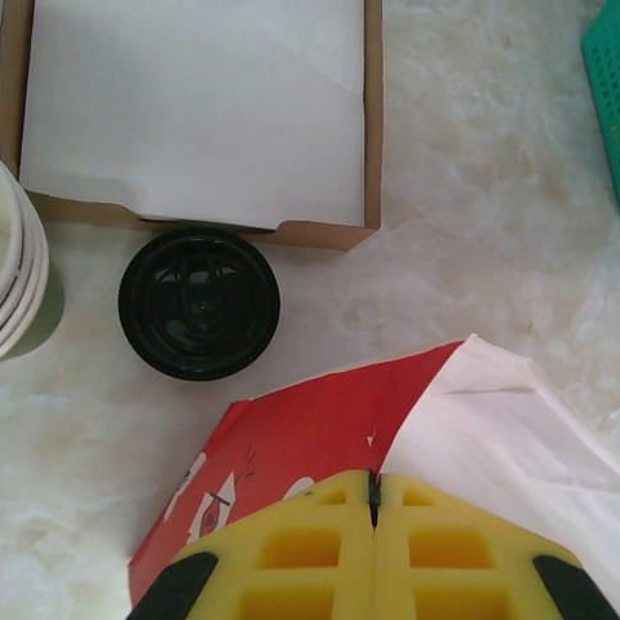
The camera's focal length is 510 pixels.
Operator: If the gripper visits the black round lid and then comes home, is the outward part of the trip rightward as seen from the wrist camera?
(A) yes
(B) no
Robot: (B)
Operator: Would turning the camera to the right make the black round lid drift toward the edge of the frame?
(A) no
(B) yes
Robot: (B)
